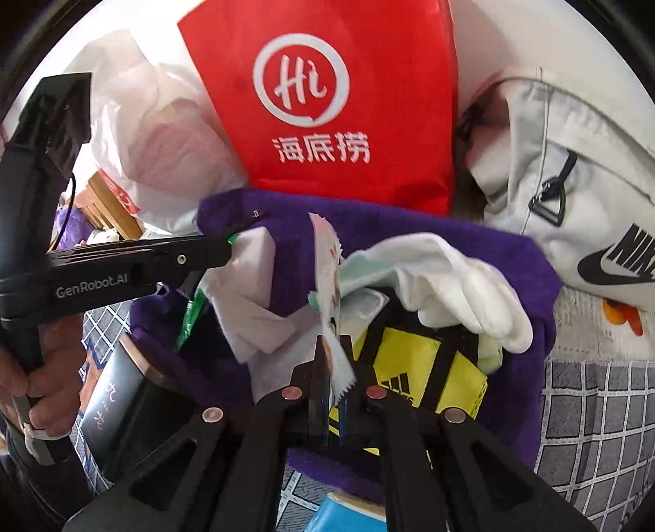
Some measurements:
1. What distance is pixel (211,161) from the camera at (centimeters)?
26.1cm
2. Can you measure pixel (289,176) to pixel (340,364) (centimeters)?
21.5cm
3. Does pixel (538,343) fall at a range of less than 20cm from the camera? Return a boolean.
true
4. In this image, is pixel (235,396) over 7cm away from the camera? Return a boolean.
true
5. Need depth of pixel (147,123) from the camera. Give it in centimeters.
18.6cm
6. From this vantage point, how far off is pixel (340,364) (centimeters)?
9.1cm
